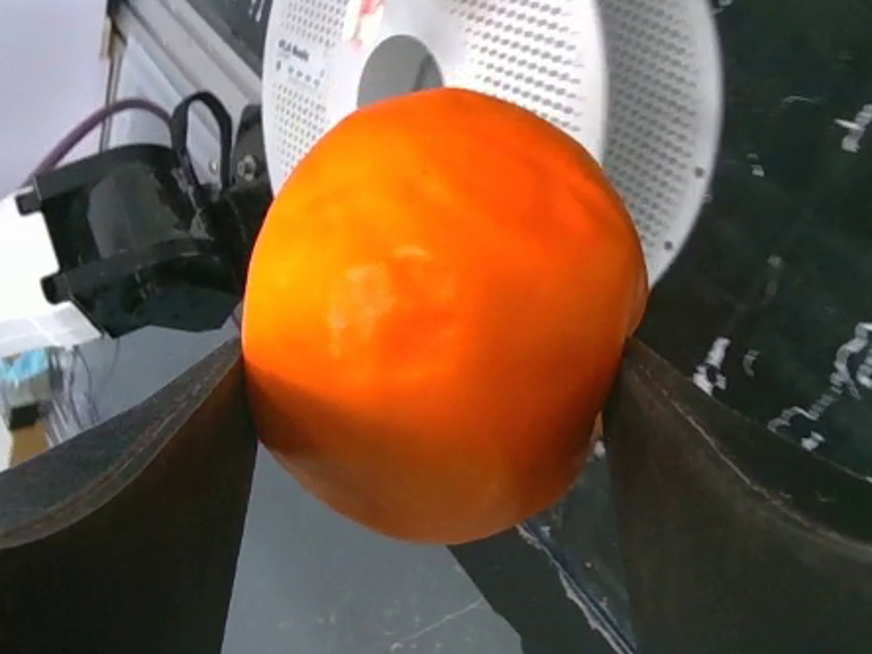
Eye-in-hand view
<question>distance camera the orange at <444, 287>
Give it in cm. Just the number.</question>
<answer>11.7</answer>
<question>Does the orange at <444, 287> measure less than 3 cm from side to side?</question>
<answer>No</answer>
